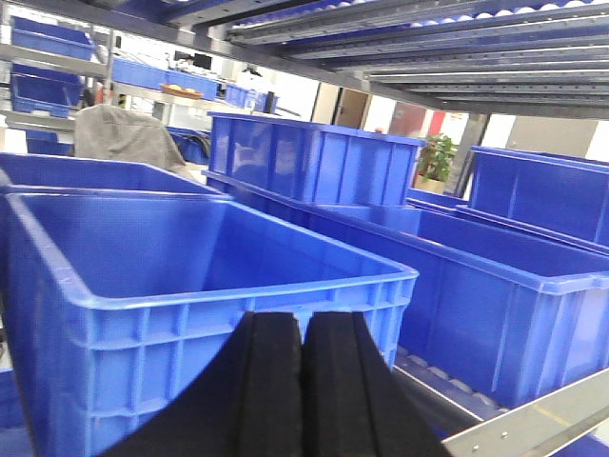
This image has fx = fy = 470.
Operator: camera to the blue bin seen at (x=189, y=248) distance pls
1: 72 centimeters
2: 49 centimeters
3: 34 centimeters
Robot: 1
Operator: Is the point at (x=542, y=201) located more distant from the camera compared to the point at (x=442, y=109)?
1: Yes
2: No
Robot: 2
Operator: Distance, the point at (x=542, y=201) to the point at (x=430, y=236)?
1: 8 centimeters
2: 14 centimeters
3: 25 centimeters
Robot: 3
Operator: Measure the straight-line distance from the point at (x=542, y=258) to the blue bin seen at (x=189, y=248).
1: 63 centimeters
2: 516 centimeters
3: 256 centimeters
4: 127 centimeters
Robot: 1
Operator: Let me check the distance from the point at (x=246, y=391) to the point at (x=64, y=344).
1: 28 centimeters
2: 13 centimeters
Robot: 1
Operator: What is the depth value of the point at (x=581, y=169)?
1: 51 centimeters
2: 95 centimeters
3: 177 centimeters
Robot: 2
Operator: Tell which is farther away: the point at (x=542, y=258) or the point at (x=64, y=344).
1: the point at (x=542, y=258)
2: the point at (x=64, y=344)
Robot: 1
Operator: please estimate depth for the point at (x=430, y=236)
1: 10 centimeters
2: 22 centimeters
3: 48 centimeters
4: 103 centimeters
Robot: 4
